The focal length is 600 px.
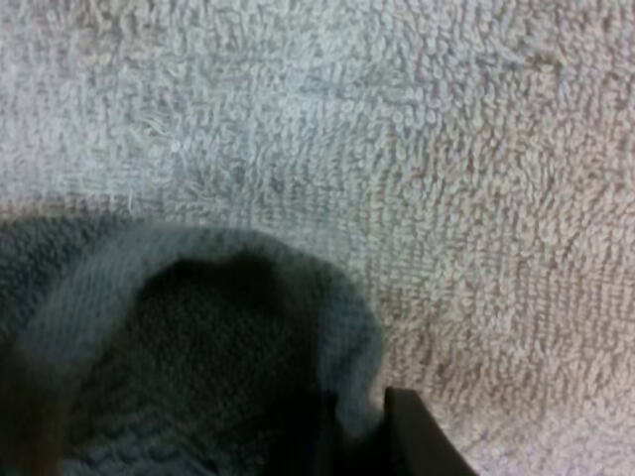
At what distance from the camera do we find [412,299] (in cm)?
15.2

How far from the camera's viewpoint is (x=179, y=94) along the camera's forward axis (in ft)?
0.43

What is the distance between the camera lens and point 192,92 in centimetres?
13.3

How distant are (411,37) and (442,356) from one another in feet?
0.26

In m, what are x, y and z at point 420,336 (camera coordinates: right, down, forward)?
(0.025, 0.023, 0.156)

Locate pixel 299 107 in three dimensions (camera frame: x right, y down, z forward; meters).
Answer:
(-0.006, -0.031, 0.134)

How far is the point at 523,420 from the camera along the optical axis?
16.6 cm

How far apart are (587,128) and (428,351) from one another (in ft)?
0.22

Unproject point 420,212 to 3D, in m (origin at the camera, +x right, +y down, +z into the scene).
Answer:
(0.023, -0.008, 0.143)

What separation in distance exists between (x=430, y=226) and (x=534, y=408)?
2.41 inches

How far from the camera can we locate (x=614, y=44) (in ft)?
0.42

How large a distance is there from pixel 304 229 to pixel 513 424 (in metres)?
0.08

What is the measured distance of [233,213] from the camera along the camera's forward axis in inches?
5.56

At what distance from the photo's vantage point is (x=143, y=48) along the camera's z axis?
12.9cm

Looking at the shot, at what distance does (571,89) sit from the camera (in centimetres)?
13.3

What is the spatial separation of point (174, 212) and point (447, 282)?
0.07 meters

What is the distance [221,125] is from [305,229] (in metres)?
0.03

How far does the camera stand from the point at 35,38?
0.13m
